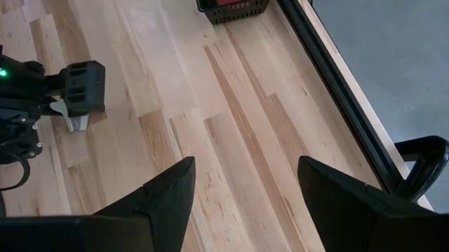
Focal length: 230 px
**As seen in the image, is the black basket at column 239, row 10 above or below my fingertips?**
Above

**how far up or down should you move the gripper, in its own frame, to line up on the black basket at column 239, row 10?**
0.100 m up

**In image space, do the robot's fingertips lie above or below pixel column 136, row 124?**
Below

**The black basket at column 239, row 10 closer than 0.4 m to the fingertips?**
Yes

